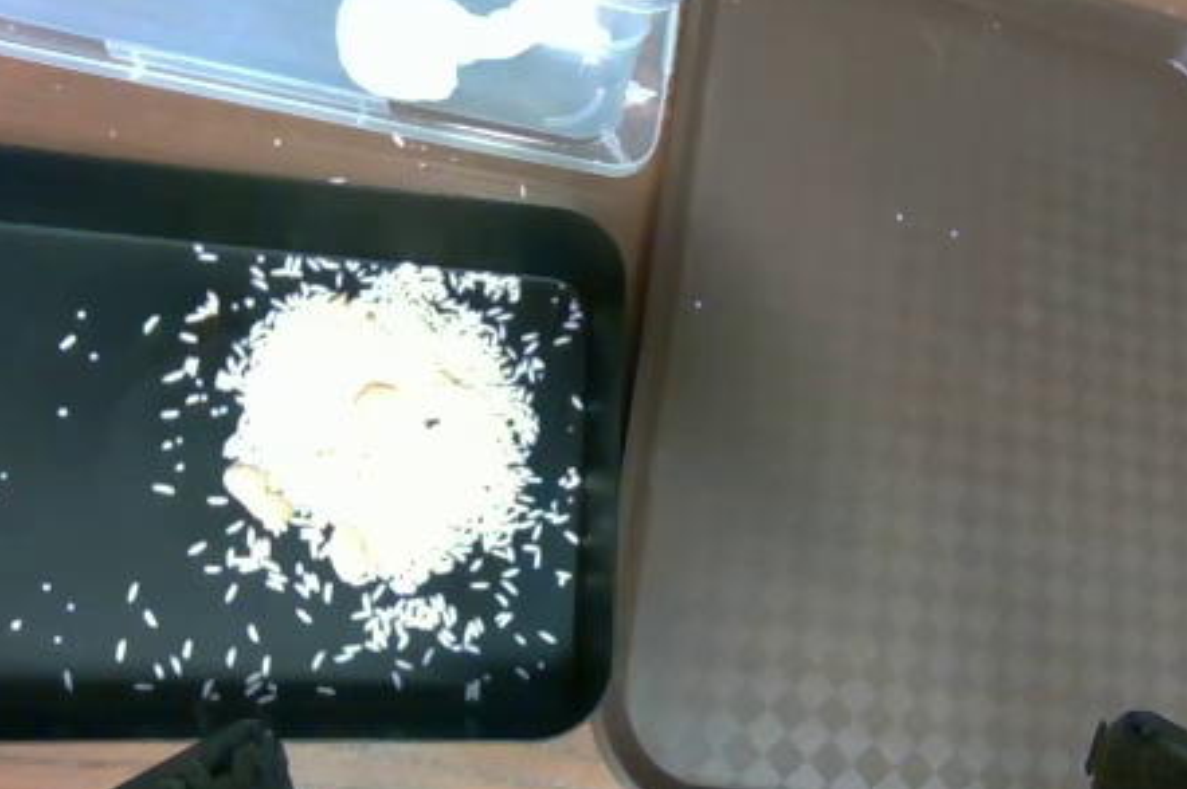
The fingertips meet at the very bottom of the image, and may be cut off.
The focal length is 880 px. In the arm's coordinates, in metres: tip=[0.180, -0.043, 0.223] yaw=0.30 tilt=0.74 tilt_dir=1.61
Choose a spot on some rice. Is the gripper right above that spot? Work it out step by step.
Rice: pixel (377, 428)
Where the gripper would land: (532, 702)
Offset right in the image ≈ -0.062 m
Offset up in the image ≈ 0.094 m
Image right, in the arm's axes = (cos(yaw), sin(yaw)) = (cos(0.30), sin(0.30)) = (0.955, 0.296)
Image up, in the arm's axes = (-sin(yaw), cos(yaw)) = (-0.296, 0.955)
Move = offset right · image right + offset up · image up = -0.062 · (0.955, 0.296) + 0.094 · (-0.296, 0.955) = (-0.087, 0.071) m
New position = tip + move = (0.180, -0.043) + (-0.087, 0.071) = (0.093, 0.028) m
Distance to move = √((-0.087)² + 0.071²) = 0.112 m
Lined up (within 0.02 m)? 0.112 ≥ 0.02, so no
